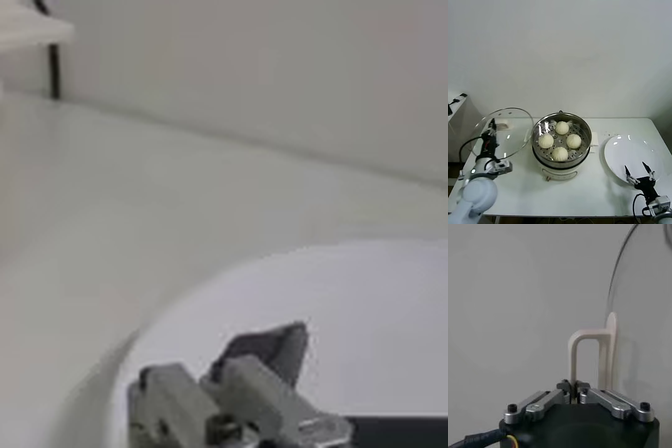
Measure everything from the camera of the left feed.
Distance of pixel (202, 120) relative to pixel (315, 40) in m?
Roughly 0.114m.
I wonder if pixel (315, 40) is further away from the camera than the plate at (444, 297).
Yes.
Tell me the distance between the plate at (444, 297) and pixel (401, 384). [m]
Roughly 0.069m.
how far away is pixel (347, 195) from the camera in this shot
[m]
Roughly 0.583m.
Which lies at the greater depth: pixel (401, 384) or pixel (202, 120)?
Pixel (202, 120).
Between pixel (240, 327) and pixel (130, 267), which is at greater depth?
Pixel (130, 267).
